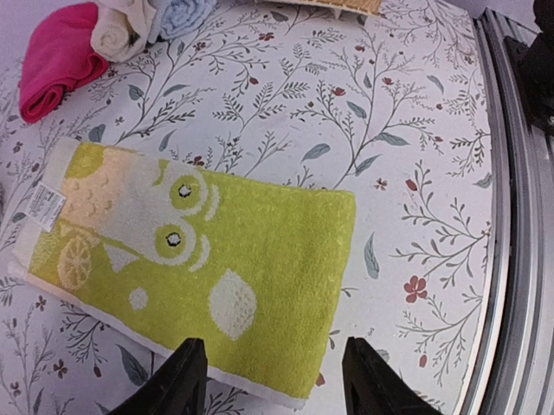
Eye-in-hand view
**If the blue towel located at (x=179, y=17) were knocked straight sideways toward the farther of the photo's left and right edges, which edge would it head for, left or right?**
Right

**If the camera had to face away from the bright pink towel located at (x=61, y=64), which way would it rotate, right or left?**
Right

